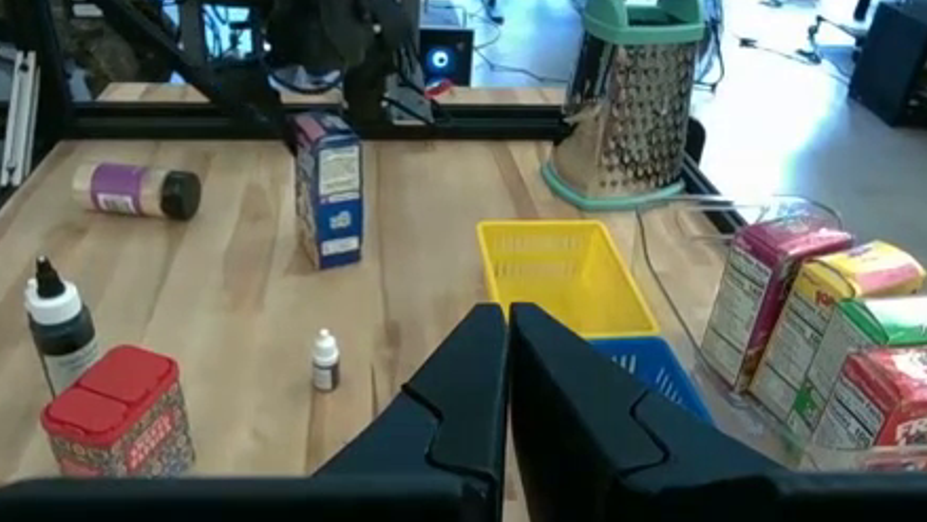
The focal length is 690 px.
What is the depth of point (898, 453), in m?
0.346
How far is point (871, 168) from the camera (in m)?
2.771
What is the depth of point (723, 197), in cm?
74.6
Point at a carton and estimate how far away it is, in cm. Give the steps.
Pixel: (330, 191)
Edge pixels: (326, 114), (334, 268)
Span in pixels = sqrt((334 - 326)**2 + (268 - 114)**2) = 154 px
True span ~ 13.6 cm
Depth = focal length * true span / span in pixels = 690 * 13.6 / 154 = 60.9 cm
